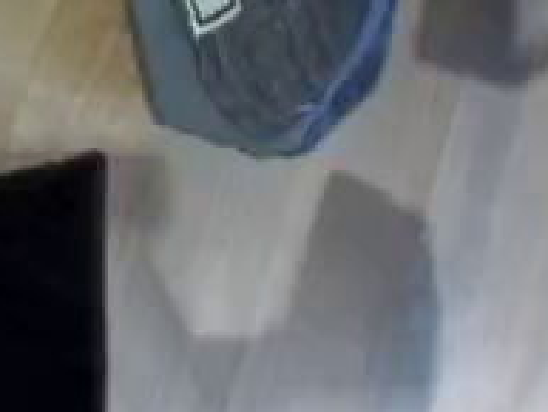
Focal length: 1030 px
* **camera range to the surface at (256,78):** 289 millimeters
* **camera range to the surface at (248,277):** 331 millimeters
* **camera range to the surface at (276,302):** 333 millimeters
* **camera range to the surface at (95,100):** 318 millimeters
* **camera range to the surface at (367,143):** 348 millimeters
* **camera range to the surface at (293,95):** 284 millimeters
